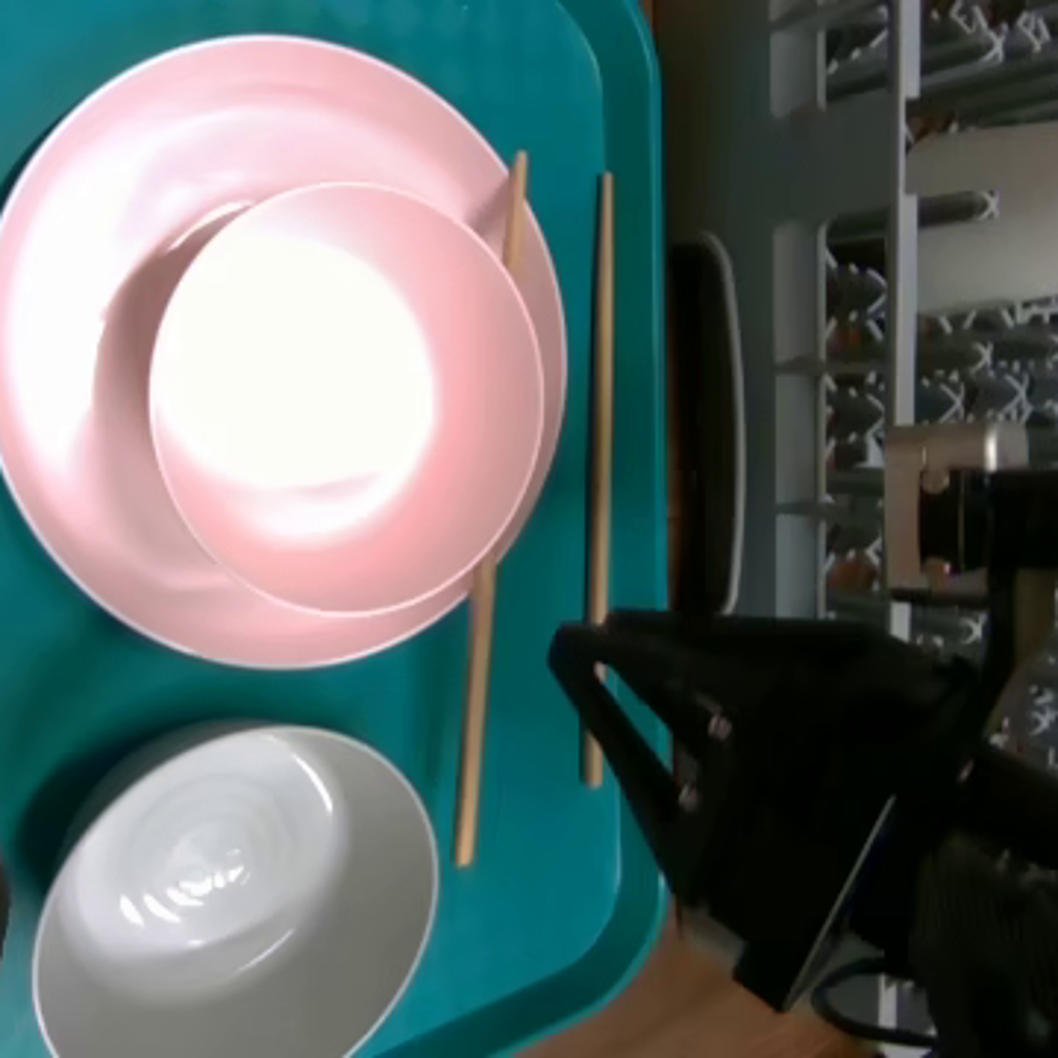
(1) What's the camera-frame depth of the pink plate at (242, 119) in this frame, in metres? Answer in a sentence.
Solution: From where the picture was taken, the pink plate at (242, 119) is about 0.280 m away.
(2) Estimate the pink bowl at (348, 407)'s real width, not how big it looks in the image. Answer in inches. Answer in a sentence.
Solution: The pink bowl at (348, 407) is roughly 4.6 in across.
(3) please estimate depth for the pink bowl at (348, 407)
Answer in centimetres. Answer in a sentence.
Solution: In camera coordinates, the pink bowl at (348, 407) has a depth of 31.1 cm.
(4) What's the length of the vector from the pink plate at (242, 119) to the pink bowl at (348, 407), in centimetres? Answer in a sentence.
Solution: The Euclidean distance from the pink plate at (242, 119) to the pink bowl at (348, 407) measures 9.1 cm.
